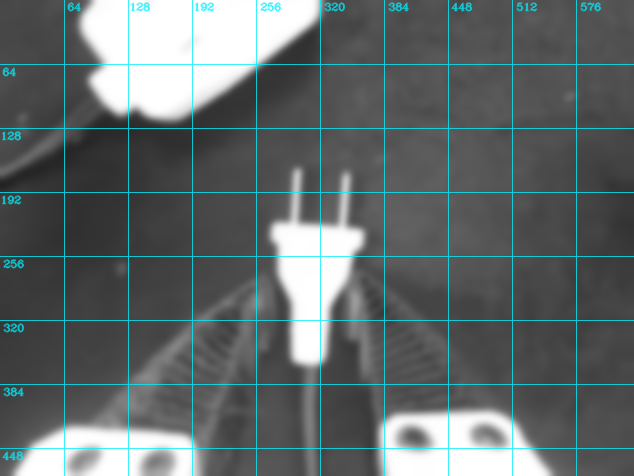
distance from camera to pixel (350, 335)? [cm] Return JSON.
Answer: {"result_cm": 12.0}
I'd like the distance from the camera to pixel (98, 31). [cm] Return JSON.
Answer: {"result_cm": 10.2}
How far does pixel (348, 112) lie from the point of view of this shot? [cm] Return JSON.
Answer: {"result_cm": 12.1}
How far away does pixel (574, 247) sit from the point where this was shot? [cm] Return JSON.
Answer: {"result_cm": 12.7}
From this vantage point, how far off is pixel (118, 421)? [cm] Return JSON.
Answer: {"result_cm": 7.9}
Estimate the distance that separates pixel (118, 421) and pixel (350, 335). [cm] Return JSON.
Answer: {"result_cm": 6.0}
